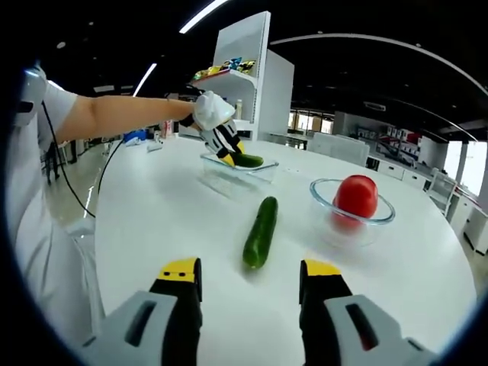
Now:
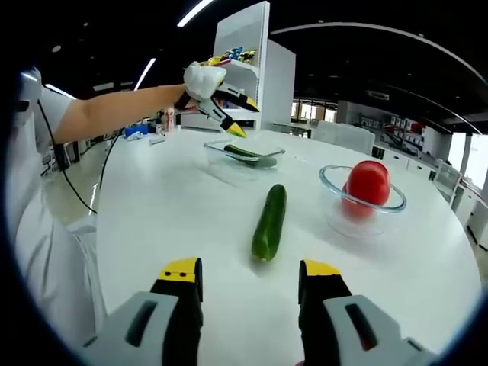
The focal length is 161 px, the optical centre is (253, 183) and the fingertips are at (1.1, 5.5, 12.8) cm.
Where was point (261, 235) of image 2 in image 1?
[252, 244]
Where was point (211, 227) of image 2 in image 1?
[205, 235]
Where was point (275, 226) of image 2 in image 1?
[265, 236]
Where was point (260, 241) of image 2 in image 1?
[250, 250]
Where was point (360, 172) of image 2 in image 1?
[348, 186]
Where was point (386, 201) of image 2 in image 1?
[373, 214]
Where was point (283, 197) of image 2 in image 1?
[274, 209]
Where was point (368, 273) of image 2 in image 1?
[356, 281]
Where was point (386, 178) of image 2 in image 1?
[374, 191]
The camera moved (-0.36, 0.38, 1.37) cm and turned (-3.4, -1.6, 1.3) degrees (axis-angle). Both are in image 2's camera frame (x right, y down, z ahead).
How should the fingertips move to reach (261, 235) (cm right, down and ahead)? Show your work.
Match in image 1: (252, 244)
Lens distortion: small
Corrected for the turn = (252, 244) rotated by (3.4, 1.6, -1.3) degrees = (258, 233)
Disparity in x = 258 - 261 = -3 px, too small to triangulate
Estimated depth ~ 16.6 cm
Right of the camera ~ 0.9 cm
Down from the camera ~ 5.6 cm
Offset = (right, down, depth) - fingertips = (0.9, 5.6, 16.6) - (1.1, 5.5, 12.8) = (-0.2, 0.1, 3.8) cm
Would the fingertips close on that exact spot? no
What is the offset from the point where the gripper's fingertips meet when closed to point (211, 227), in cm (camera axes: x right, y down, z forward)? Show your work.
Match in image 1: (205, 235)
Lens distortion: small
Corrected for the turn = (205, 235) rotated by (3.4, 1.6, -1.3) degrees = (212, 225)
Disparity in y = 225 - 227 = -2 px, too small to triangulate
Estimated depth ~ 21.1 cm
Right of the camera ~ -5.7 cm
Down from the camera ~ 6.1 cm
Offset = (right, down, depth) - fingertips = (-5.7, 6.1, 21.1) - (1.1, 5.5, 12.8) = (-6.8, 0.6, 8.3) cm
Would the fingertips close on that exact spot? no
